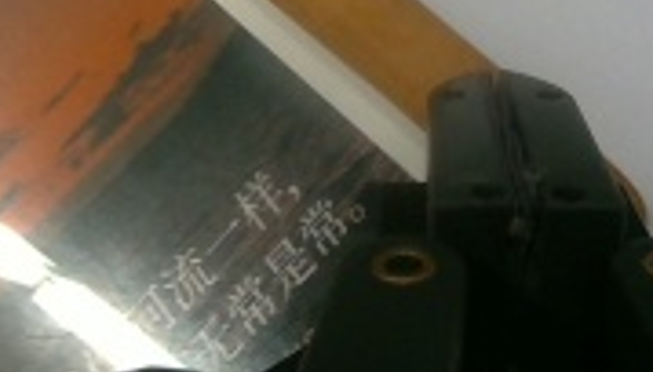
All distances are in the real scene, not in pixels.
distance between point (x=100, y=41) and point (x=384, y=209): 4.5cm
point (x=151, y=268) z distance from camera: 10.1cm
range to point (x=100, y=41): 10.7cm
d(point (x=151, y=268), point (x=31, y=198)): 1.7cm
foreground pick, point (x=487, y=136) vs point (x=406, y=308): point (x=406, y=308)
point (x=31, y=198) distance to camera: 10.2cm
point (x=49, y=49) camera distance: 10.6cm
